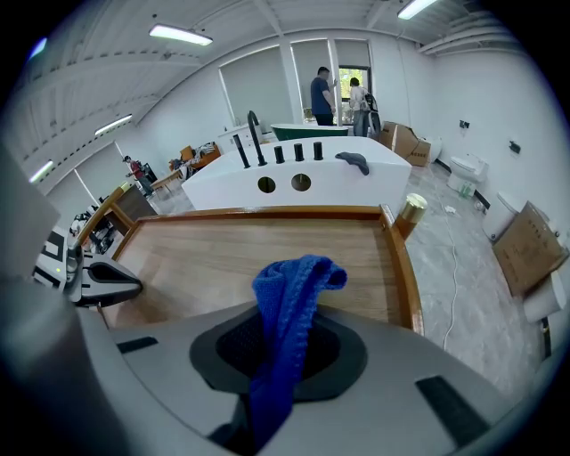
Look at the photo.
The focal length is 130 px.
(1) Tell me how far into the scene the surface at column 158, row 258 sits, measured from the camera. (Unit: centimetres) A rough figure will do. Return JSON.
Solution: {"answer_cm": 20}
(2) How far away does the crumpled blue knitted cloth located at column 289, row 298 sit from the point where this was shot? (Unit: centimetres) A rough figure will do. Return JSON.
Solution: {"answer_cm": 7}
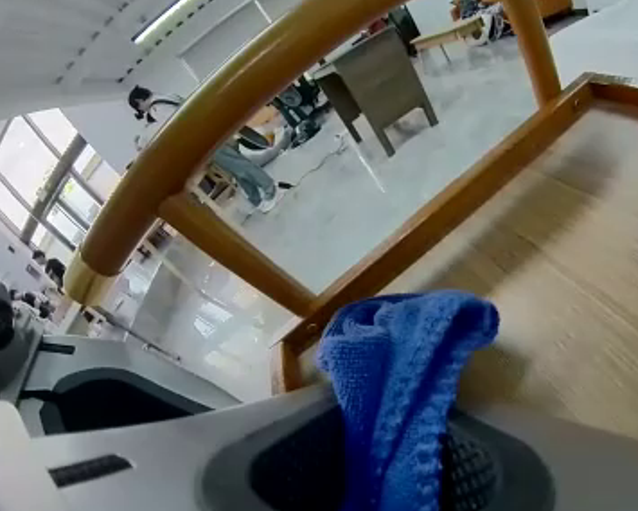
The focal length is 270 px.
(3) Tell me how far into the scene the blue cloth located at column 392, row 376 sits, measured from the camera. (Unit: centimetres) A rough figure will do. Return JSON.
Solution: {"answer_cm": 8}
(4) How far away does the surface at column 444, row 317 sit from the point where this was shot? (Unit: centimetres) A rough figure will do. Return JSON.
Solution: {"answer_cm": 8}
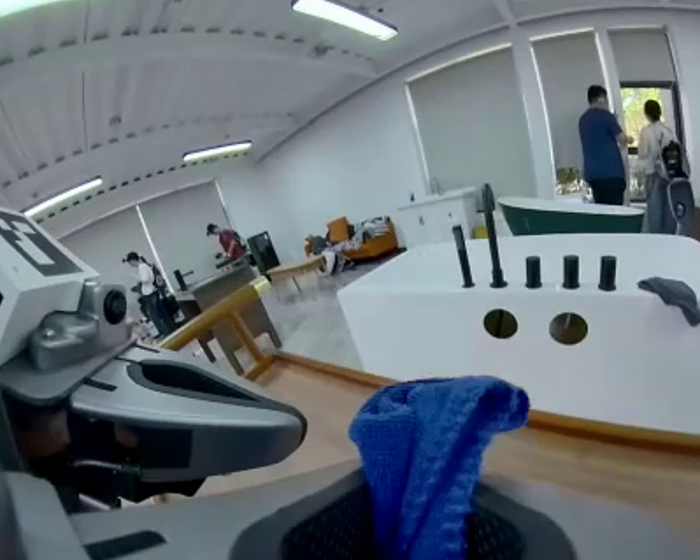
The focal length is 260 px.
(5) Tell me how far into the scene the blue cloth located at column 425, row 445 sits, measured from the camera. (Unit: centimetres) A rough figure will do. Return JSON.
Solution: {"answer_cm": 7}
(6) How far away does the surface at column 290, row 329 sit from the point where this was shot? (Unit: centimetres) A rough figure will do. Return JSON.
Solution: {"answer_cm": 268}
